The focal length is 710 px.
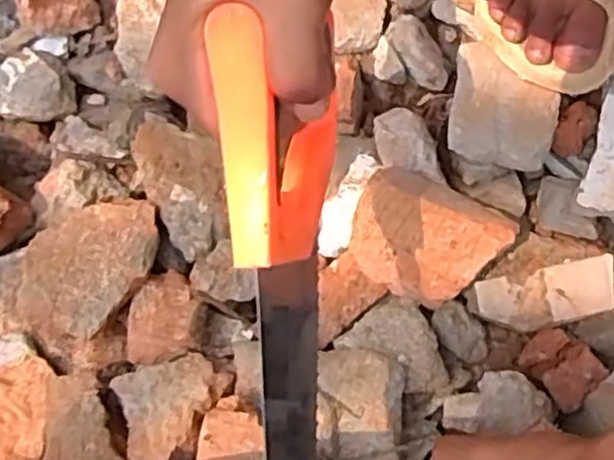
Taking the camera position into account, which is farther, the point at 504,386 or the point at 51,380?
the point at 51,380

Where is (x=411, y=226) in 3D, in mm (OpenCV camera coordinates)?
(67, -2, 449)

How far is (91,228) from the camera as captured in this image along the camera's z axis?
50.6cm

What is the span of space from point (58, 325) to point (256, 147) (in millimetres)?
278

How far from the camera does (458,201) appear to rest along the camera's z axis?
45.0 cm

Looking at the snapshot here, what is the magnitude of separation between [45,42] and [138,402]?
0.267 metres

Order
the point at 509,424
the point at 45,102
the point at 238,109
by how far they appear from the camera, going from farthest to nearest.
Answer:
the point at 45,102
the point at 509,424
the point at 238,109

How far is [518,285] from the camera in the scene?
485mm

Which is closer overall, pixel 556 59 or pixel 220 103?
pixel 220 103

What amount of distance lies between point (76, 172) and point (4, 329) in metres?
0.119

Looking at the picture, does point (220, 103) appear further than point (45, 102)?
No

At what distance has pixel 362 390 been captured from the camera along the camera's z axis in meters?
0.450

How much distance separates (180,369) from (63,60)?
0.801ft

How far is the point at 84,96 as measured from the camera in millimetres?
561

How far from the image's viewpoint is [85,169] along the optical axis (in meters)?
0.527

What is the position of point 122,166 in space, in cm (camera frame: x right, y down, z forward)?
(-13.0, -4.7, 55.2)

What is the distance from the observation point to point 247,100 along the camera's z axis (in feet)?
0.898

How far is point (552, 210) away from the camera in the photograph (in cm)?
50.1

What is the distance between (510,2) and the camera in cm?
47.1

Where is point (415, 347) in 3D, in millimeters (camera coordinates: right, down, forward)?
(73, 78, 468)

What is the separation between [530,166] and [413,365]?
160 millimetres

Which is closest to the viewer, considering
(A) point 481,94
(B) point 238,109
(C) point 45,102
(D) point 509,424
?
(B) point 238,109

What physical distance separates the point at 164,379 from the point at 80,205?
138 millimetres
